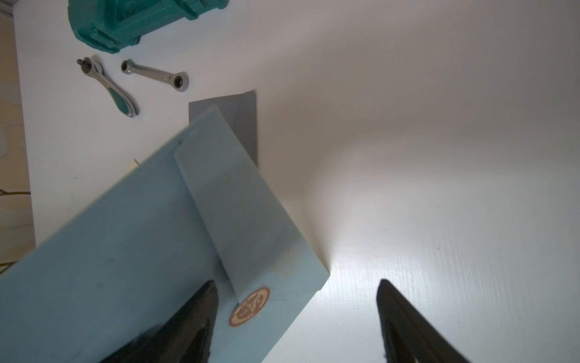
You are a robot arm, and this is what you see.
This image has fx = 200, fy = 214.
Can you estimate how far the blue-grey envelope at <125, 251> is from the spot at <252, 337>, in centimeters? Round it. It's about 13 centimeters.
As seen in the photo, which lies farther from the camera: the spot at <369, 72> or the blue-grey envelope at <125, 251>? The spot at <369, 72>, by depth.
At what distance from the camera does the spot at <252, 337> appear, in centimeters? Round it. Roughly 16 centimeters.
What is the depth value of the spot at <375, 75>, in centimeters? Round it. About 21 centimeters.
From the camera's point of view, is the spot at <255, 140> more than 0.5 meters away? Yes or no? no
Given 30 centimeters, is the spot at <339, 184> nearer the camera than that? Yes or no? yes
